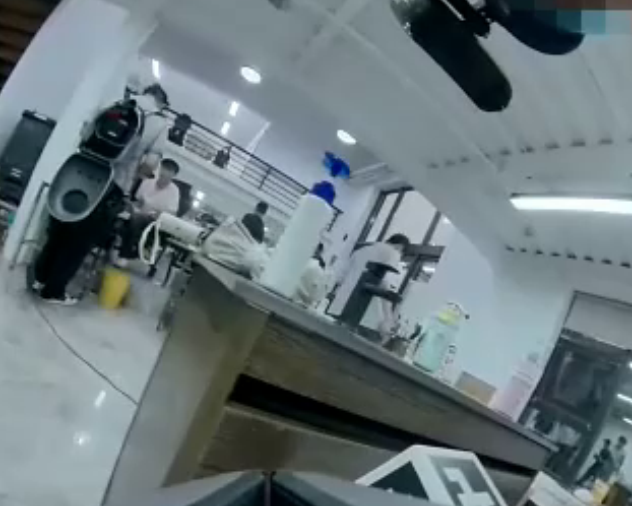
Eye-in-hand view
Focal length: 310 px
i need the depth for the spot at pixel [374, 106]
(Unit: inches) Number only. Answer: 124.3
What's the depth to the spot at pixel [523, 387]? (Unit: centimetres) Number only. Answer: 59.3
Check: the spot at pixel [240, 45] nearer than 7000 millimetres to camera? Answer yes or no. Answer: yes
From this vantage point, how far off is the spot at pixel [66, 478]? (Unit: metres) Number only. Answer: 0.514
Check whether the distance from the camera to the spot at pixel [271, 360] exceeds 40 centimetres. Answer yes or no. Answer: no
